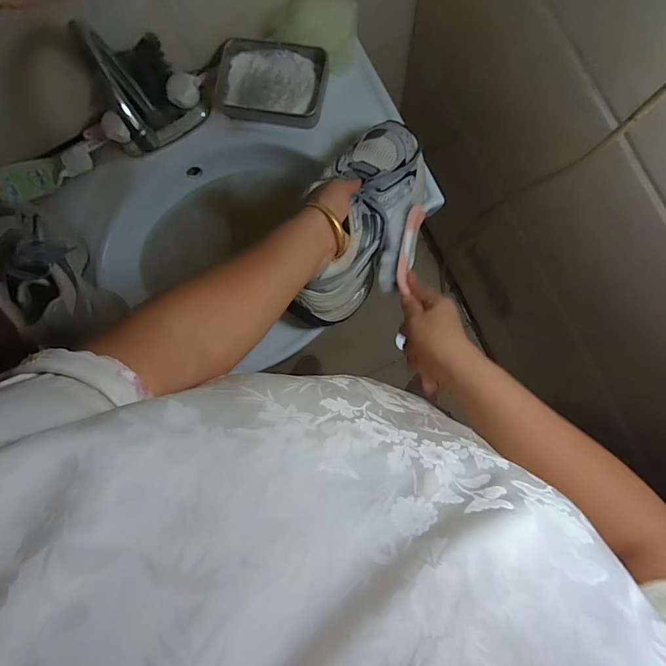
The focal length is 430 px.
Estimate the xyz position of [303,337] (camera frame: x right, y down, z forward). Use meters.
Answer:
(-0.039, 0.006, 0.563)

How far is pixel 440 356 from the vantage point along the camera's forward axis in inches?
15.53

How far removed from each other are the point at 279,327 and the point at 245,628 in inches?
17.23

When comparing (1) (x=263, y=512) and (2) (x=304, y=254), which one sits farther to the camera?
(2) (x=304, y=254)

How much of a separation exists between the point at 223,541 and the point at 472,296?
112.5 cm

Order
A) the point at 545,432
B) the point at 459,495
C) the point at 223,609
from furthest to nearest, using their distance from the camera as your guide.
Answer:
the point at 545,432
the point at 459,495
the point at 223,609

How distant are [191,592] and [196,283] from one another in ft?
0.763

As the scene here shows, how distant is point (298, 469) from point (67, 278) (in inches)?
17.61

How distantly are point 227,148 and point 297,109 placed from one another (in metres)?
0.121

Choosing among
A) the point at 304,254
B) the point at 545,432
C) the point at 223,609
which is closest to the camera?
the point at 223,609

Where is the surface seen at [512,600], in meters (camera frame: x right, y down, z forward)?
(0.069, 0.102, 0.164)

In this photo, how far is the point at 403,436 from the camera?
0.249 metres

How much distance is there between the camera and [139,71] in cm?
52.1

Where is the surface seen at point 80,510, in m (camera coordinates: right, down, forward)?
(-0.083, 0.058, 0.141)

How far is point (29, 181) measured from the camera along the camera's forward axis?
0.605 m

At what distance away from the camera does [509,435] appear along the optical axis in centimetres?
34.6

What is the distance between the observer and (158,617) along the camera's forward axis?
12.8 cm

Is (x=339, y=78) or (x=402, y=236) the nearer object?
(x=402, y=236)

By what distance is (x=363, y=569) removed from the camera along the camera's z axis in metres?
0.163

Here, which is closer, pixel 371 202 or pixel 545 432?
pixel 545 432

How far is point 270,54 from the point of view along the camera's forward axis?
0.584m

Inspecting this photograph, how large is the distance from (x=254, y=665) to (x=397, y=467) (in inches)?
4.27

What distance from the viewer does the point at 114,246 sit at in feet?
2.045
